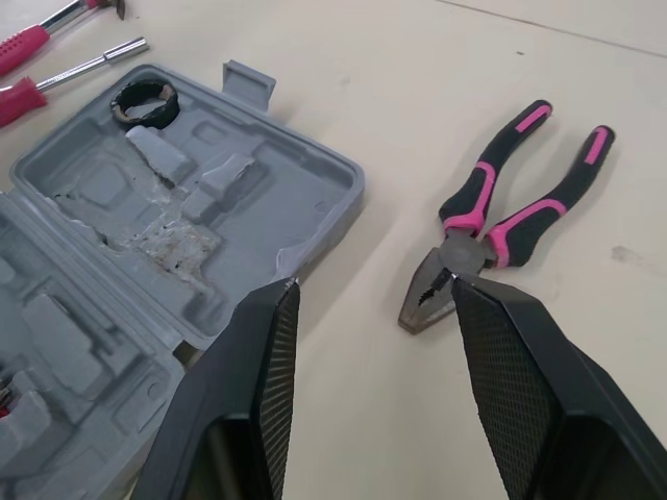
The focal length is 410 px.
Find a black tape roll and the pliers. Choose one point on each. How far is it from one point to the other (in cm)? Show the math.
Black tape roll: at (140, 91), depth ≈ 28.8 cm
Pliers: at (466, 252), depth ≈ 19.8 cm
Difference across the image ≈ 23.1 cm
Depth difference = 28.8 - 19.8 = 9.0 cm
Total distance = √(difference across the image² + depth difference²) = √(23.1² + 9.0²) = 24.8 cm
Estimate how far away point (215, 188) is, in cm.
23.4
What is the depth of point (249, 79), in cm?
25.1
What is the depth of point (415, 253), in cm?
21.5
